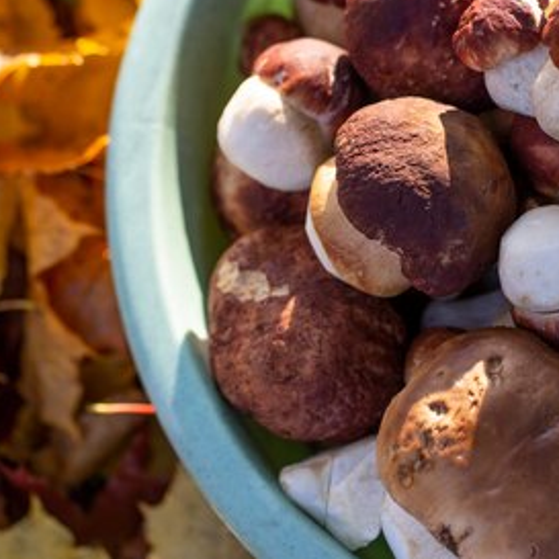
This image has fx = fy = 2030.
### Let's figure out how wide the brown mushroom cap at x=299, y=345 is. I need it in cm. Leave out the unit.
8.3

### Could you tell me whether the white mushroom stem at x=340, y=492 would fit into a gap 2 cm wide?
no

